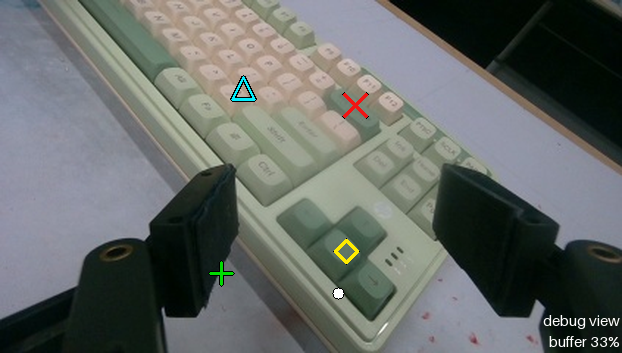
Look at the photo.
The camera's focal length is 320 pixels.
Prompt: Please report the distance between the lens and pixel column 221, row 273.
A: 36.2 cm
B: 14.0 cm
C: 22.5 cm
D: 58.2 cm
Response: B: 14.0 cm

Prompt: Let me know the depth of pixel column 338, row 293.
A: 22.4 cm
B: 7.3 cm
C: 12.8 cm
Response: C: 12.8 cm

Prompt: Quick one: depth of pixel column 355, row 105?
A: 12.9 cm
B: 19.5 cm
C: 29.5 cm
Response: B: 19.5 cm

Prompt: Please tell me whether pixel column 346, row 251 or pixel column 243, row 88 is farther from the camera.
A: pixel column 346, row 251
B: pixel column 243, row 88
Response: B: pixel column 243, row 88

